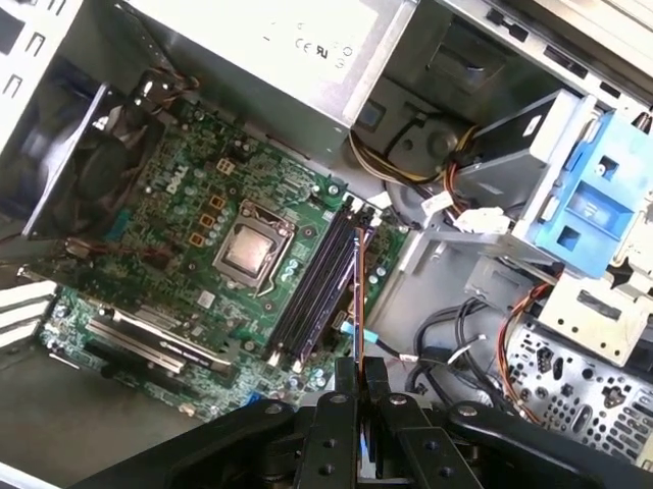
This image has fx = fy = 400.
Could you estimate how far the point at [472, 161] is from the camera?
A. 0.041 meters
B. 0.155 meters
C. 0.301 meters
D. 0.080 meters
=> C.
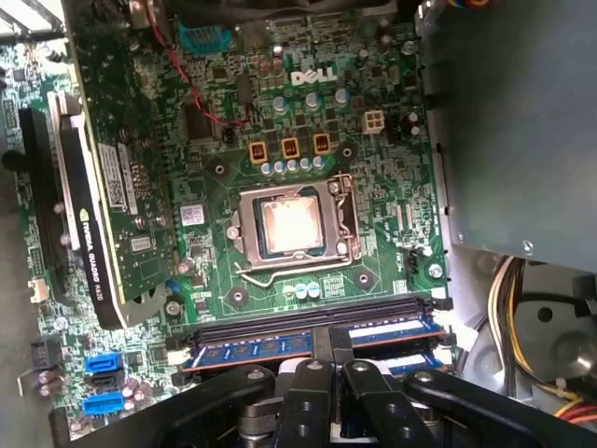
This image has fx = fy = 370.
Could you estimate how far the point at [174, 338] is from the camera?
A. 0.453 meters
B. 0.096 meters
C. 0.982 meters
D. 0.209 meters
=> D.
